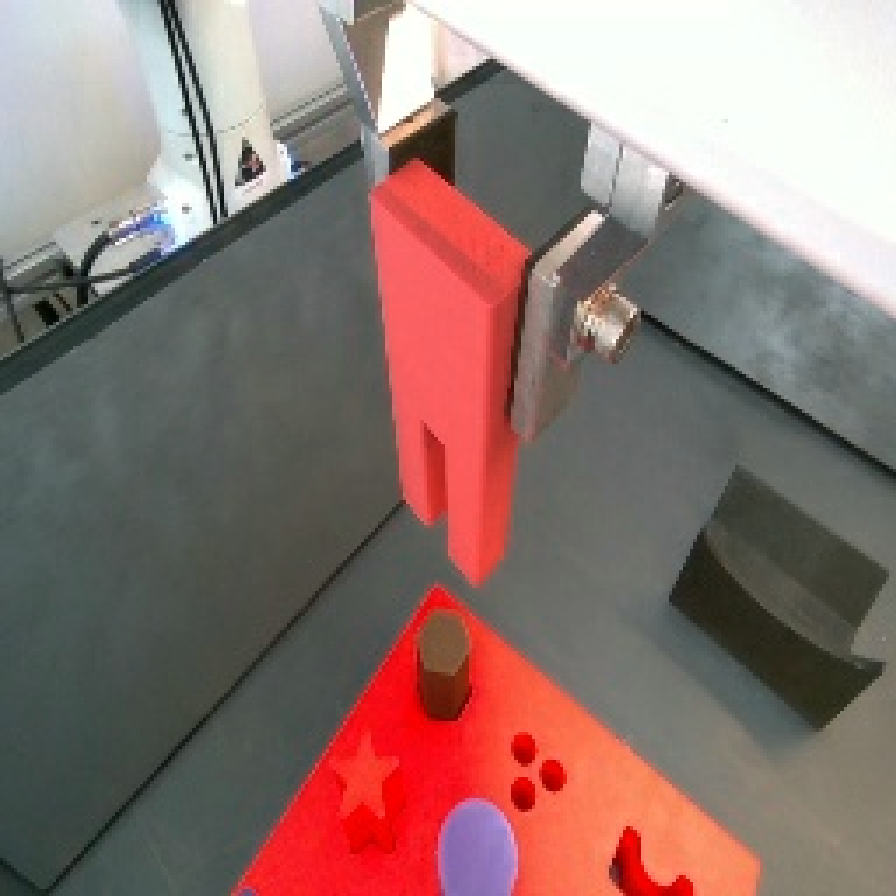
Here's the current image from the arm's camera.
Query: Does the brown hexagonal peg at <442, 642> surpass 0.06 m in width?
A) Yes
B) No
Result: B) No
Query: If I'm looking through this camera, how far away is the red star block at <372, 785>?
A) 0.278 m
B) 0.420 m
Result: A) 0.278 m
